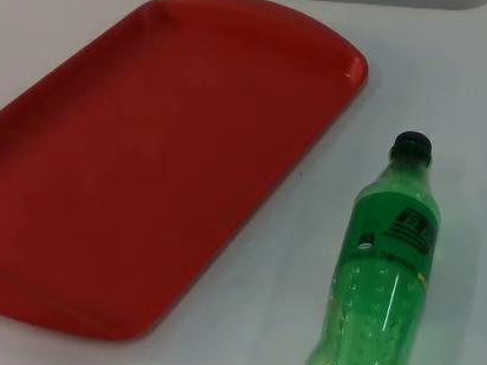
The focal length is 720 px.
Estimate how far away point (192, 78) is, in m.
0.66
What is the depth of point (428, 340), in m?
0.47
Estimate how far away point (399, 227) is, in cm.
45.4
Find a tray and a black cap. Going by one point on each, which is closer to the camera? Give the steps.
Tray: pixel (126, 167), depth ~ 58.5 cm
Black cap: pixel (412, 145), depth ~ 53.1 cm
Compare the depths: 53.1 < 58.5
Closer to the camera: black cap
